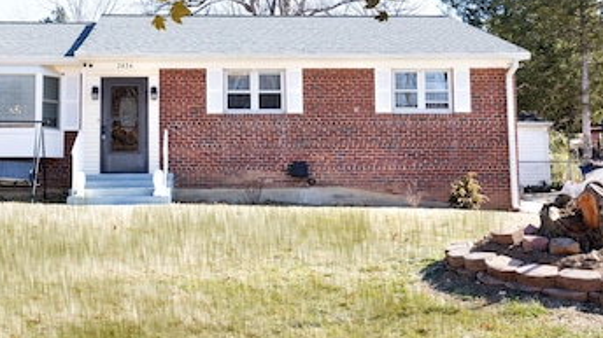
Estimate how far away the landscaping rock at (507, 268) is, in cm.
576.2
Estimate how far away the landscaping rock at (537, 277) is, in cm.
552.1
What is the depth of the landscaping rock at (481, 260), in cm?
602.0
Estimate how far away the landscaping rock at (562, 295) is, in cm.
531.2
